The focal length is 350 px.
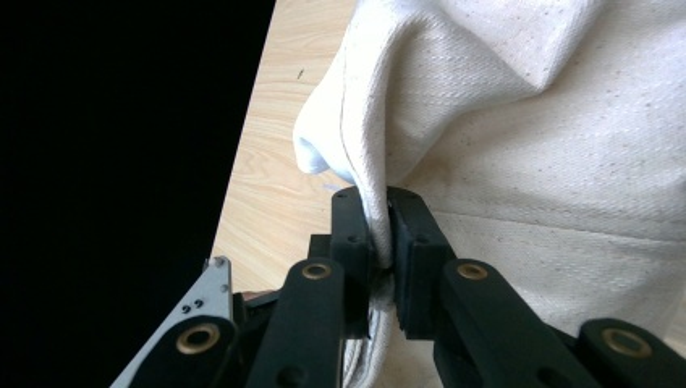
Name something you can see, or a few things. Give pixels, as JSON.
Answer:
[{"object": "white cloth bag", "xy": [518, 122]}]

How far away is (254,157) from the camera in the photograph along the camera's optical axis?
510 millimetres

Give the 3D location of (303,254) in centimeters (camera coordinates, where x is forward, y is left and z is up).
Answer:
(41.3, 4.6, -7.2)

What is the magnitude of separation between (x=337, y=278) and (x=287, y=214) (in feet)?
1.251

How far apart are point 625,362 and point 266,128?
1.598ft

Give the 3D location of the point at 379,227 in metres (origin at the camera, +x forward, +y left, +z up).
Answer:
(0.091, -0.010, -0.009)

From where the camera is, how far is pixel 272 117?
1.618 ft

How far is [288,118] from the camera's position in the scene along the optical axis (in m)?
0.468

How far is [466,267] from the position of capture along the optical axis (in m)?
0.072

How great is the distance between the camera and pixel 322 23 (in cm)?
44.9

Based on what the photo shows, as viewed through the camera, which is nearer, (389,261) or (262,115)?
(389,261)

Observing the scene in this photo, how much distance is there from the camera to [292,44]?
48.6cm

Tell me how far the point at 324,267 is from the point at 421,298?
2.4cm

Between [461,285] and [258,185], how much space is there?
0.451m

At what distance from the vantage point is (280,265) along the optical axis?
1.440 ft

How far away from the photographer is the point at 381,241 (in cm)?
9.2
